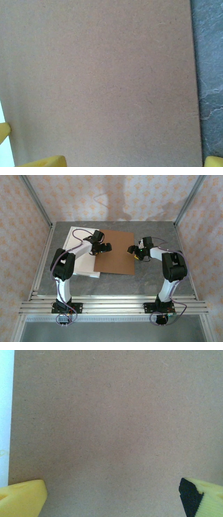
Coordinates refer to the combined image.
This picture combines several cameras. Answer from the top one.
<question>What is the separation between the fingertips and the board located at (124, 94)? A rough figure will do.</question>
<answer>roughly 5 cm</answer>
